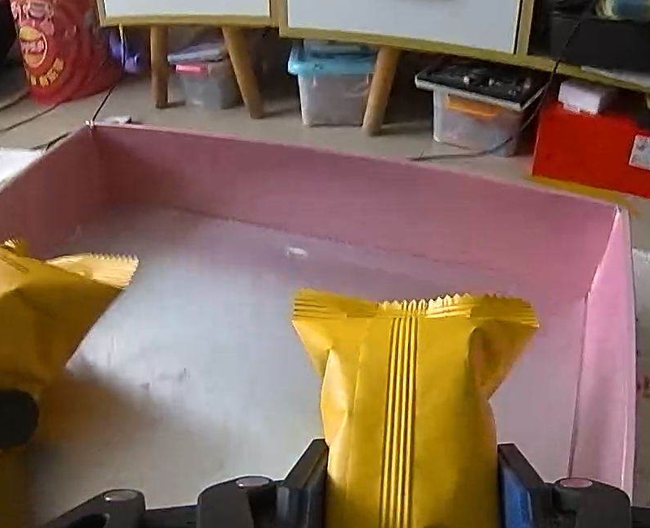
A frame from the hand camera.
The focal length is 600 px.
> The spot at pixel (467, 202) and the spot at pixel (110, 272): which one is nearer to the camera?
That would be the spot at pixel (110, 272).
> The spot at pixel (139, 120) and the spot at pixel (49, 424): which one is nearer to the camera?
That would be the spot at pixel (49, 424).
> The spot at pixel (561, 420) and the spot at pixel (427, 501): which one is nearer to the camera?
That would be the spot at pixel (427, 501).
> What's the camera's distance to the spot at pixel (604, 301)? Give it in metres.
Somewhere near 0.197m.
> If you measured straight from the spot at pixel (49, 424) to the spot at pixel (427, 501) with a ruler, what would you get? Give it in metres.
About 0.148m, straight-line.
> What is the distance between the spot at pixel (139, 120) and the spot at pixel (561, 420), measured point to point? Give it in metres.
roughly 1.092m
